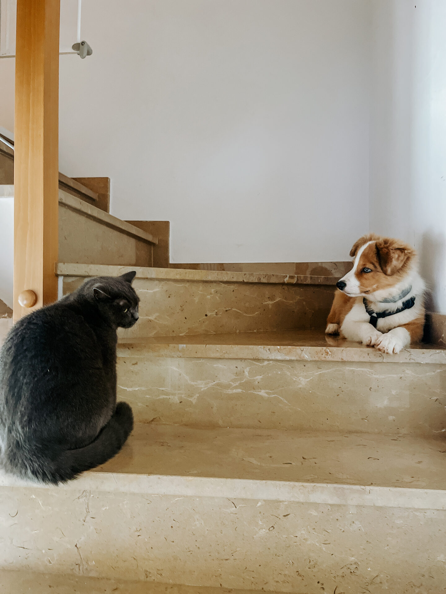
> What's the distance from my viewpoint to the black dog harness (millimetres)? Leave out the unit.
844
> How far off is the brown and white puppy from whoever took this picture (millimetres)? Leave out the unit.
858
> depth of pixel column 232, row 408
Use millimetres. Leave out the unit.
753
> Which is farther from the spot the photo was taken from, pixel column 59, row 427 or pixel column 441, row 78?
pixel column 441, row 78
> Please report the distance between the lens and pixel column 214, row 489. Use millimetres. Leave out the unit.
566
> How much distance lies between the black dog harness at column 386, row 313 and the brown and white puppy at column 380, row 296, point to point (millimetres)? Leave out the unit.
39
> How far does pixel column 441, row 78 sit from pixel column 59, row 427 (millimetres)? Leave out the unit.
957
